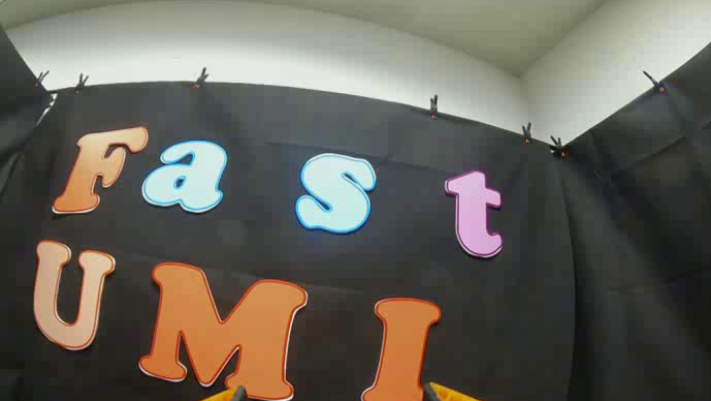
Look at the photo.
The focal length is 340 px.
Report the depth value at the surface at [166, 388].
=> 0.54 m
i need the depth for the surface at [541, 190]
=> 1.00 m
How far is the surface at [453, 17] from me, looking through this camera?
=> 2.14 m
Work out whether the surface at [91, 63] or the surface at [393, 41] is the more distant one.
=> the surface at [393, 41]
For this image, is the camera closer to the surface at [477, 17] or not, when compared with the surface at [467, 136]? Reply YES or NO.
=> NO
